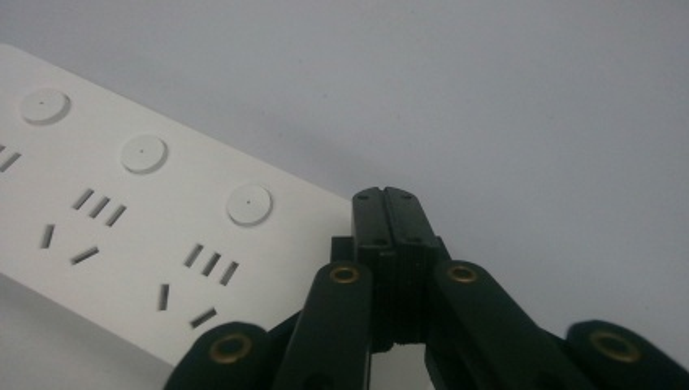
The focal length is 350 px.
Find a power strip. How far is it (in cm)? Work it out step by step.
Location: (166, 234)
Edge pixels: (91, 319), (180, 126)
Size in the image = √((180 - 91)² + (319 - 126)²) = 213 px
Actual size ≈ 6.7 cm
Distance = focal length × actual size / size in the image = 350 × 6.7 / 213 = 11.0 cm
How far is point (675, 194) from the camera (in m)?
0.17
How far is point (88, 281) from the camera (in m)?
0.10
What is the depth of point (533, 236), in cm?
15.6
